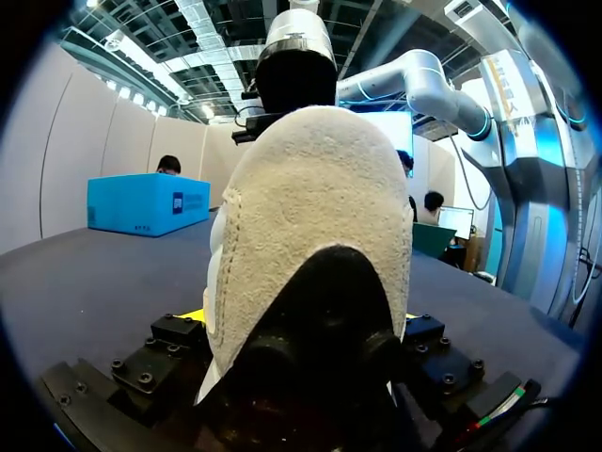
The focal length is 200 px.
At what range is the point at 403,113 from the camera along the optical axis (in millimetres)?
1424

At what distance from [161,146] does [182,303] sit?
2.686 meters

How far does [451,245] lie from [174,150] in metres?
3.667

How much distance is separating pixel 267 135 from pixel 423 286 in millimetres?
279

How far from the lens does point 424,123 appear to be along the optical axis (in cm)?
293.3

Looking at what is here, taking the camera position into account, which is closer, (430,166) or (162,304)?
(162,304)

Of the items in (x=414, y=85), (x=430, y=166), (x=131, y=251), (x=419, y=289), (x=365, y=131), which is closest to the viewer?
(x=365, y=131)

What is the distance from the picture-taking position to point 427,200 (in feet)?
5.927

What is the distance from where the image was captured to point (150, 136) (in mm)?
1746

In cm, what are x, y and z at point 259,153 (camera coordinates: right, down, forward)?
(-1.3, -2.5, 6.1)

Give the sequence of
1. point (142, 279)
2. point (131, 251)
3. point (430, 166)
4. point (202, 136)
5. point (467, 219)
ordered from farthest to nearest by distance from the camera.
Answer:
point (202, 136)
point (430, 166)
point (467, 219)
point (131, 251)
point (142, 279)

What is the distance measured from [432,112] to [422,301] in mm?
466

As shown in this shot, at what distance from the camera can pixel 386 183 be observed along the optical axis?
0.200ft

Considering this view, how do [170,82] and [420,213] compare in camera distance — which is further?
[170,82]

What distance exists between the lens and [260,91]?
5.58 inches

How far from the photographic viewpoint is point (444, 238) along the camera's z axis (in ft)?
2.705

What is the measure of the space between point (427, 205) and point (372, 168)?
7.317 ft

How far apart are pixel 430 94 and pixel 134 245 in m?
0.712

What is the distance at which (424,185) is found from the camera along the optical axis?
1995 mm

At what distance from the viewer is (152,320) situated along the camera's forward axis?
114mm

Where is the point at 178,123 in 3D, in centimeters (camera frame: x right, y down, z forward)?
(-162.9, -143.5, 203.4)

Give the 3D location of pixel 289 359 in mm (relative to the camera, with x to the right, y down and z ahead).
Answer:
(-3, 34, 44)
